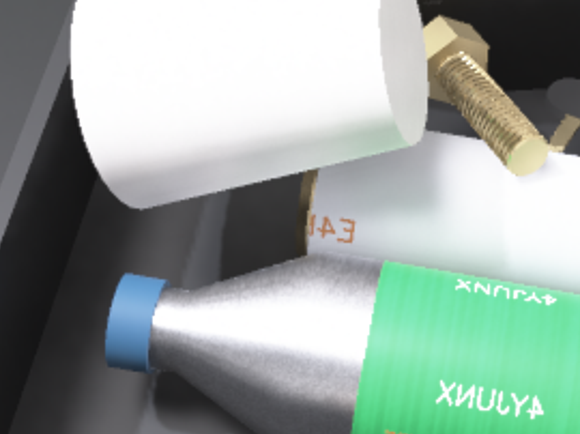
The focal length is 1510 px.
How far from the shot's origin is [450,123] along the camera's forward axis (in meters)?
0.571

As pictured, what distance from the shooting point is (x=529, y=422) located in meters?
0.437

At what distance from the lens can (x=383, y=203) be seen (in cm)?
49.1

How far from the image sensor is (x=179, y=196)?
0.483 m

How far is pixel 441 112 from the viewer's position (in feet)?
1.882
